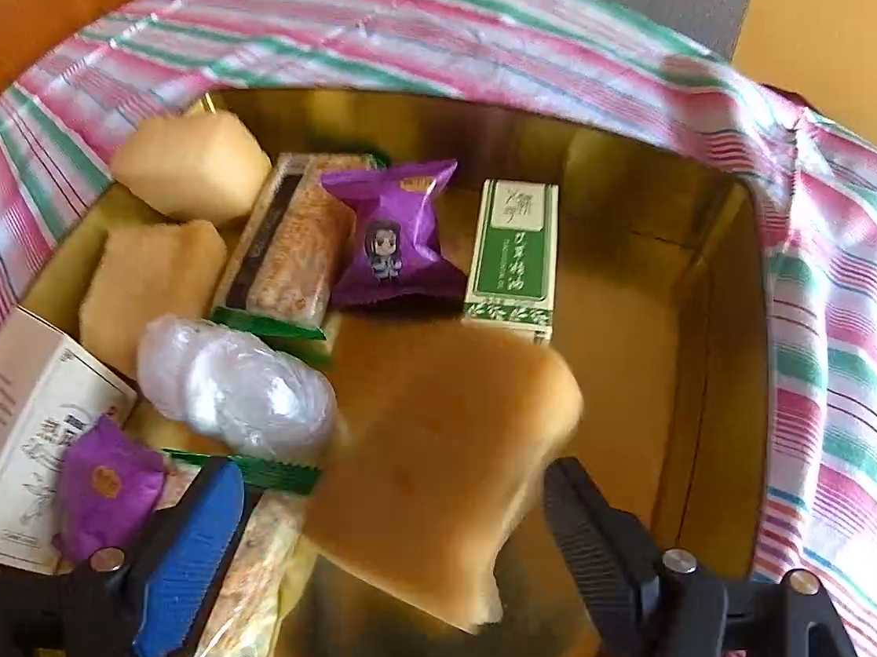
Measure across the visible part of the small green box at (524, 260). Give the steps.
True size ≈ 3.0 cm
Endpoints: (472, 257), (556, 263)
Apparent size = sqrt((556 - 472)^2 + (263 - 257)^2) = 84 px
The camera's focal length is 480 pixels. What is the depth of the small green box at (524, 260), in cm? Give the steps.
Distance from the camera = focal length * true size / apparent size = 480 * 3.0 / 84 = 17.1 cm
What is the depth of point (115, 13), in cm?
51.8
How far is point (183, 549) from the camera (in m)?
0.077
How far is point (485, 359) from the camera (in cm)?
12.3
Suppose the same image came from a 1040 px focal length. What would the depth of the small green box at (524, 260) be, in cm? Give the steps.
Distance from the camera = focal length * true size / apparent size = 1040 * 3.0 / 84 = 37.1 cm
